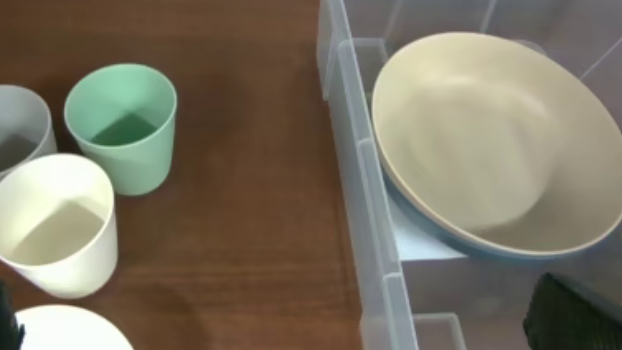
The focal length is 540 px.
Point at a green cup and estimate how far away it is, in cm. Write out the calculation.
Location: (121, 104)
Endpoints: (120, 65), (120, 192)
Size in the image = 192 − 65 = 127 px
Physical size ≈ 9.5 cm
Depth = focal length × physical size / size in the image = 540 × 9.5 / 127 = 40.4 cm
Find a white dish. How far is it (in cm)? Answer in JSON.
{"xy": [499, 137], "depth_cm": 47.8}
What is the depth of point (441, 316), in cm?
38.3
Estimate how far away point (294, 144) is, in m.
0.47
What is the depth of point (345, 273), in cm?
39.9
